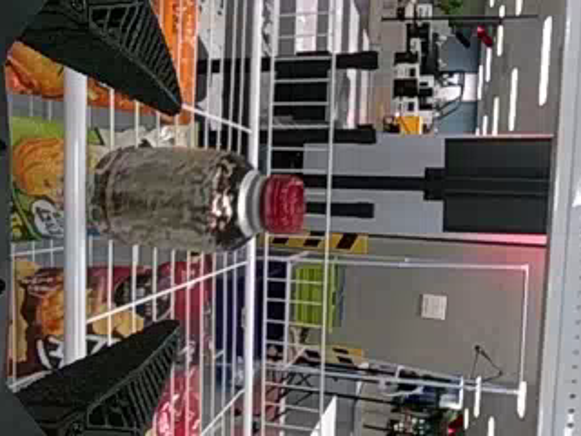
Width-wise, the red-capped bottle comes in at 2.5 inches.
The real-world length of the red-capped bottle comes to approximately 5.2 inches.
